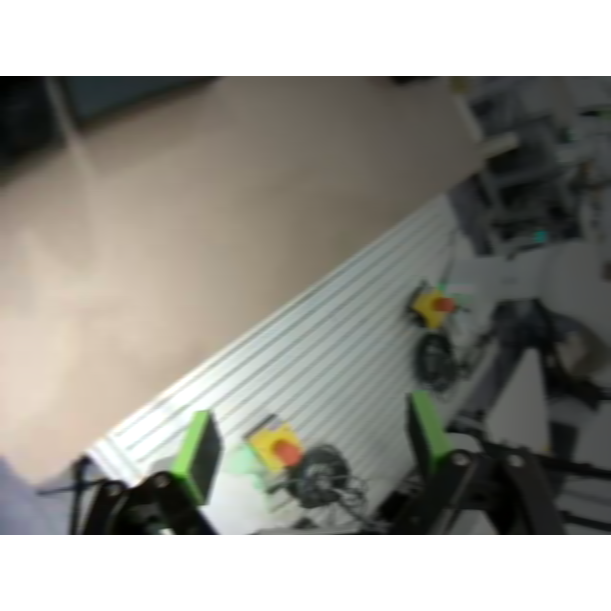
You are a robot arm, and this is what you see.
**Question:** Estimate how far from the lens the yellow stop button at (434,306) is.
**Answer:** 788 mm

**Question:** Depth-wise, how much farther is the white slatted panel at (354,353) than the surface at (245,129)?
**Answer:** 285 mm

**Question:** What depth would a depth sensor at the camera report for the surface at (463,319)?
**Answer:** 891 mm

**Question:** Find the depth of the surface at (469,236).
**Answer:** 2189 mm

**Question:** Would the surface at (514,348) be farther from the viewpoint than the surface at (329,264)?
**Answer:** yes

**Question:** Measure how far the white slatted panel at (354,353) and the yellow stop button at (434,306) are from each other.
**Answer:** 230 mm

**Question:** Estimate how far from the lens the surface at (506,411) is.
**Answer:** 942 mm

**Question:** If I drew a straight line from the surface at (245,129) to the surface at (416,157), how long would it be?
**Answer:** 382 mm

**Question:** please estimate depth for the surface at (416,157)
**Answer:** 661 mm

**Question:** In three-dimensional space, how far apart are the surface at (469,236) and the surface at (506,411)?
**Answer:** 1575 mm

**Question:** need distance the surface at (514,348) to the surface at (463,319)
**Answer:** 2226 mm

